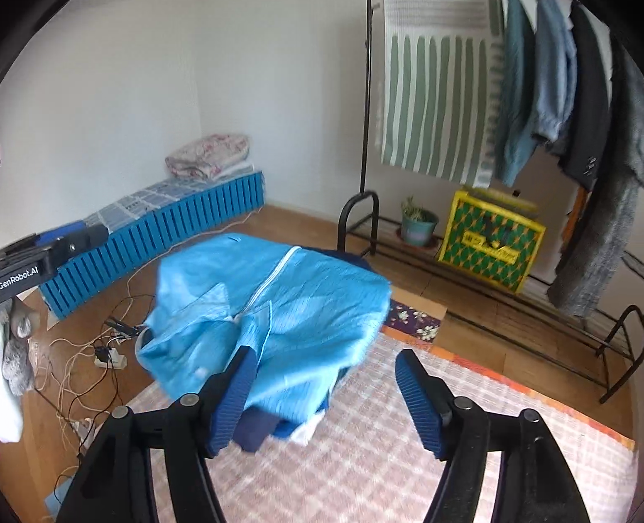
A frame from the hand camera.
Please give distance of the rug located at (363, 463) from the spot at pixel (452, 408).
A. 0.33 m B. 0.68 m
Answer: A
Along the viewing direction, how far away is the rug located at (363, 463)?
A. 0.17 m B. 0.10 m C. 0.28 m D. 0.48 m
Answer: C
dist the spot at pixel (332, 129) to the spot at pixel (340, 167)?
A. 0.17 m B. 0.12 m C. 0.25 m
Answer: C
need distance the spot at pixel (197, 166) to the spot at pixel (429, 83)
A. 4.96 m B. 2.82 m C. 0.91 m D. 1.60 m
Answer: D
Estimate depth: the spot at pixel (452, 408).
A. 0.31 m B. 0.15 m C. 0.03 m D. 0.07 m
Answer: D
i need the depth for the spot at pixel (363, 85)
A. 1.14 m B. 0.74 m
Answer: A
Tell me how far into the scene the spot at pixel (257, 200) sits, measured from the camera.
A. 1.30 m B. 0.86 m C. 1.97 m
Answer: C
